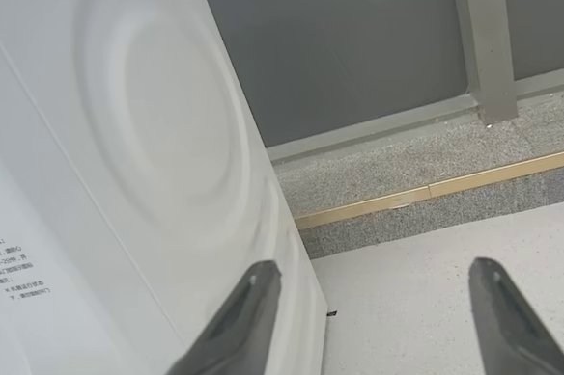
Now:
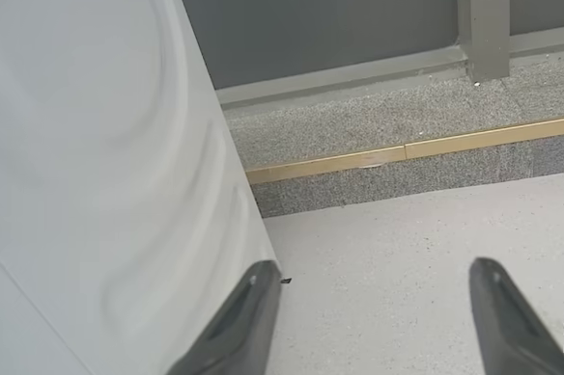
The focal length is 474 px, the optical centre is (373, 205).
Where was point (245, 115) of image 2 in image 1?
[282, 171]
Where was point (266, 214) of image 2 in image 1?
[311, 256]
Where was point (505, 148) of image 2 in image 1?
[520, 181]
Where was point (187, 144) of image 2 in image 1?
[251, 195]
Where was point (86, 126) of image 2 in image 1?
[186, 184]
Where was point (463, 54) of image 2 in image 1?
[473, 101]
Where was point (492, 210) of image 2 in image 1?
[514, 237]
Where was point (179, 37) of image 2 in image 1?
[239, 110]
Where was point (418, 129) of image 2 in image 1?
[440, 170]
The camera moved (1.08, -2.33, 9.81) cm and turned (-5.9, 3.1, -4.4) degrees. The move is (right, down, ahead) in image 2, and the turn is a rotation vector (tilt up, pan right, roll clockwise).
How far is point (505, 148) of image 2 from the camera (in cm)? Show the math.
In image 1: (520, 181)
Lens distortion: small
With the camera's turn undone = (520, 181) rotated by (5.9, -3.1, 4.4) degrees = (497, 143)
Shift in x = 497 - 505 = -8 px, too small to triangulate
Depth ~ 89.9 cm
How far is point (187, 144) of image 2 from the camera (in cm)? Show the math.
In image 1: (251, 195)
Lens distortion: small
With the camera's turn undone = (251, 195) rotated by (5.9, -3.1, 4.4) degrees = (225, 135)
Shift in x = 225 - 187 = 38 px
Pixels from centre = 225 - 373 = -148 px
Depth = (focal length * move right - pixels from centre * move ahead) / shift = (474 * 1.08 - (-148) * 9.81) / 38 = (511.92 - (-1451.88)) / 38 = 1963.8 / 38 = 51.7 cm
